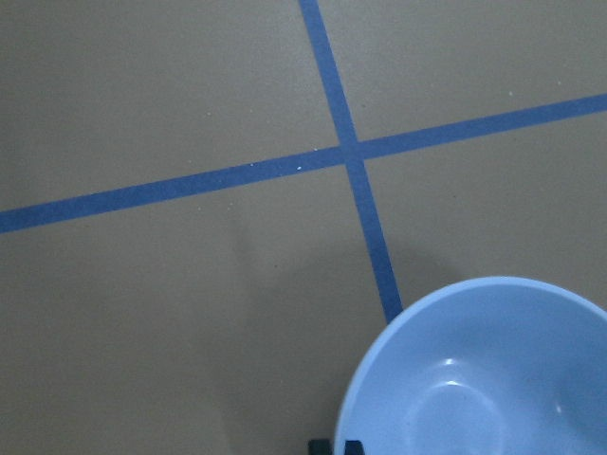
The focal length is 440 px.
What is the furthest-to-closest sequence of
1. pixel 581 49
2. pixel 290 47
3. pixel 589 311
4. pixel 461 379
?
pixel 581 49
pixel 290 47
pixel 461 379
pixel 589 311

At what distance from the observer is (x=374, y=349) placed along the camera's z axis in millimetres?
177

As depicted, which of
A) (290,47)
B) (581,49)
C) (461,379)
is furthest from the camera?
(581,49)

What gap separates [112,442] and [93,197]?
0.111 meters

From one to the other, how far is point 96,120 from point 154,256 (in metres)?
0.072

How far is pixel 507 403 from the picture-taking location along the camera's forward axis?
0.204 metres

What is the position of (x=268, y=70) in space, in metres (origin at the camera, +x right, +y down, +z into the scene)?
(-0.018, -0.083, 0.229)

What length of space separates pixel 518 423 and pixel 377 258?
0.099 meters

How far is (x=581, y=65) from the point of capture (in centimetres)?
25.7

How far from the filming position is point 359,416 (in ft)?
0.606

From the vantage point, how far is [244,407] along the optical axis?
0.668ft

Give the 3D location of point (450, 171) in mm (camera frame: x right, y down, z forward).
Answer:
(79, -31, 236)

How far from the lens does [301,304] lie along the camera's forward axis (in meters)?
0.215

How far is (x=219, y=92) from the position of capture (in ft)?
0.734

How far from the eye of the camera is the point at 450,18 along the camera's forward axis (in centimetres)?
24.9

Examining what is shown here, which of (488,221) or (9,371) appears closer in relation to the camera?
(9,371)

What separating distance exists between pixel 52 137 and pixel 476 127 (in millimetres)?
217

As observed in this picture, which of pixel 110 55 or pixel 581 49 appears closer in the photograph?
pixel 110 55

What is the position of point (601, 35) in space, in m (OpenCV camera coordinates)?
(0.179, -0.116, 0.262)

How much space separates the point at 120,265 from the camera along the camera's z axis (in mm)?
206

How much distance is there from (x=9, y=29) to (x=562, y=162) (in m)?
0.297

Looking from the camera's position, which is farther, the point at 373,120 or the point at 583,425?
the point at 373,120

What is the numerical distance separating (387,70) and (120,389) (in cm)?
20.7
